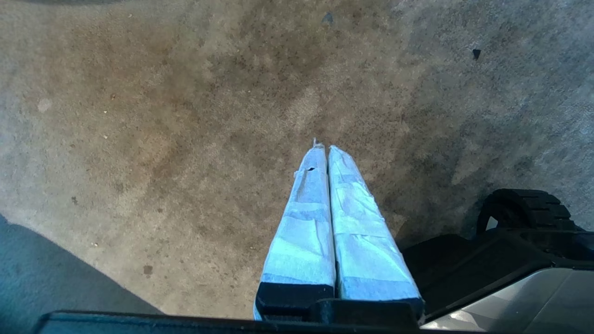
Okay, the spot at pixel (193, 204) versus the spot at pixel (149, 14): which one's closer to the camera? The spot at pixel (149, 14) is in front.
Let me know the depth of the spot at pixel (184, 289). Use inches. Maybe 24.2 inches.
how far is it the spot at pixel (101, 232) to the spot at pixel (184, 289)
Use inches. It comes to 7.7 inches.
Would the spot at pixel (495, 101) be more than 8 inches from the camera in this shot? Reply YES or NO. YES
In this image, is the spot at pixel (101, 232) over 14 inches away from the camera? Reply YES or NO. YES
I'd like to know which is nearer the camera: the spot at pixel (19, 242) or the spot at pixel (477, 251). The spot at pixel (477, 251), it seems.
